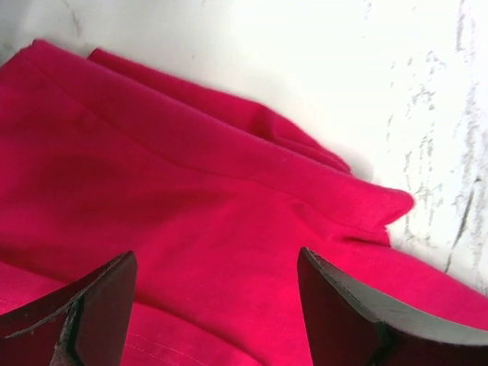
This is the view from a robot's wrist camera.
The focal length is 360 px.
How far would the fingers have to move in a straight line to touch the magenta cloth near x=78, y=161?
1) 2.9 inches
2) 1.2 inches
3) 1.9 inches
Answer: 1) 2.9 inches
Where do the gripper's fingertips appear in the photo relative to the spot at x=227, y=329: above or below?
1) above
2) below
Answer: 1) above
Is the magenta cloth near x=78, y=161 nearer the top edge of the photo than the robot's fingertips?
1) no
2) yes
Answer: 2) yes
